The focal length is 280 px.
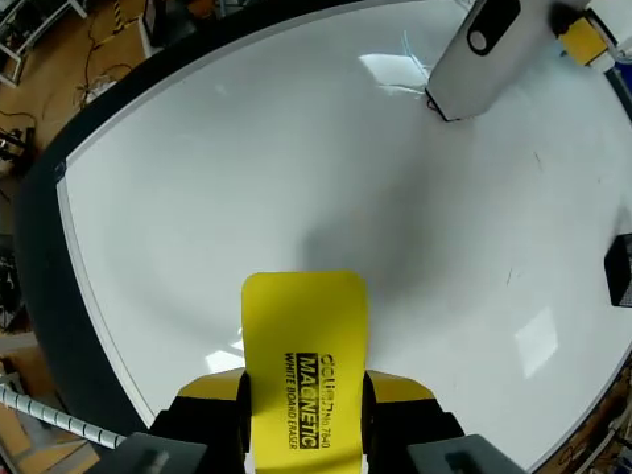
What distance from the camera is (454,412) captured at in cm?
17.7

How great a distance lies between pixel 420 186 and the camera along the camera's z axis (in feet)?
0.658

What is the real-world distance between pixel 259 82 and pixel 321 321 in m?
0.208

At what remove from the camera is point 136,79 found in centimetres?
21.7

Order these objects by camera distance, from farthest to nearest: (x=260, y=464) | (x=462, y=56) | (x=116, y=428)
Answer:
(x=116, y=428) → (x=462, y=56) → (x=260, y=464)

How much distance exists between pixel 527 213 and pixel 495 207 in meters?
0.041

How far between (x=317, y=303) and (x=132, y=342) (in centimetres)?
18.9

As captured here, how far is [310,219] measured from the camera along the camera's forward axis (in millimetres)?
197

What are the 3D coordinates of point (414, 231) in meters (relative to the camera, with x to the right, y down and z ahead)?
(0.073, -0.004, 0.197)

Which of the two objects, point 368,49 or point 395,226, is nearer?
point 395,226

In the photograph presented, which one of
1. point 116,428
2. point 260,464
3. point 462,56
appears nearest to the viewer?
point 260,464

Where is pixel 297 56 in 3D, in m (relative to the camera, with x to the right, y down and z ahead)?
(-0.015, -0.166, 0.216)

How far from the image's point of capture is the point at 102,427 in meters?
0.171

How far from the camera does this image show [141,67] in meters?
0.219

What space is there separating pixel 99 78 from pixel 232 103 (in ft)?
5.547

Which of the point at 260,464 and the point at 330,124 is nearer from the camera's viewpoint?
the point at 260,464

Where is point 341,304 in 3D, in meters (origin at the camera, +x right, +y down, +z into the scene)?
(0.009, 0.024, 0.096)

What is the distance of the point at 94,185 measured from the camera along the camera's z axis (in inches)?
7.91

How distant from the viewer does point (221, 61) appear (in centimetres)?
21.6

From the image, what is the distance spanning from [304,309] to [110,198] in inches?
8.54

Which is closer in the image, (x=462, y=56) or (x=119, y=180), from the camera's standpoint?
(x=462, y=56)

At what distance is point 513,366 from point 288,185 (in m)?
0.250

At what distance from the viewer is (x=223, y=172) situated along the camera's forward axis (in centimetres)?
20.1
